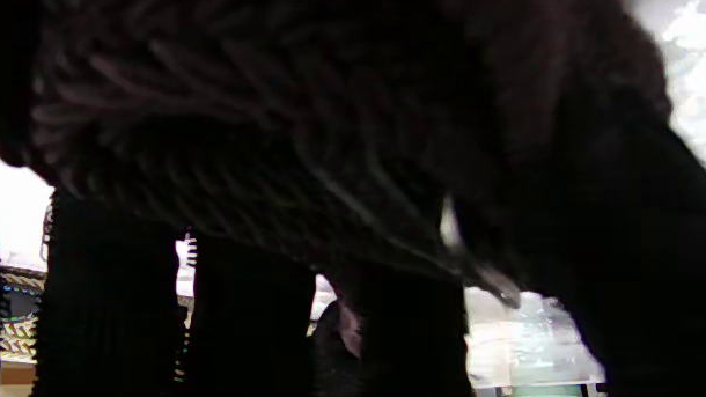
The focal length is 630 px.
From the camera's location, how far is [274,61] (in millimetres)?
62

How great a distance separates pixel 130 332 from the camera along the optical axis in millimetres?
88

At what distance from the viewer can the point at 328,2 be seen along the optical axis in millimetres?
63

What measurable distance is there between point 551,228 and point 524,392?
2.959 ft

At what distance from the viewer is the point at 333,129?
6.9 centimetres

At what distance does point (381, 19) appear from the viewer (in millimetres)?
65

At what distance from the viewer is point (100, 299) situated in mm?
87

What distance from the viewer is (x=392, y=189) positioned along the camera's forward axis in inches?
2.96

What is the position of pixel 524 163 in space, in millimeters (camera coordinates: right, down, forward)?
(18, -4, 76)

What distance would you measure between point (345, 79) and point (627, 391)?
40 millimetres

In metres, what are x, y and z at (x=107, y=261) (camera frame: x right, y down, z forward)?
(-0.036, 0.009, 0.088)

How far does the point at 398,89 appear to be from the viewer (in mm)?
67

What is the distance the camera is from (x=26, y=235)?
189 mm

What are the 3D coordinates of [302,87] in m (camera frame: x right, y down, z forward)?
(-0.005, -0.011, 0.064)
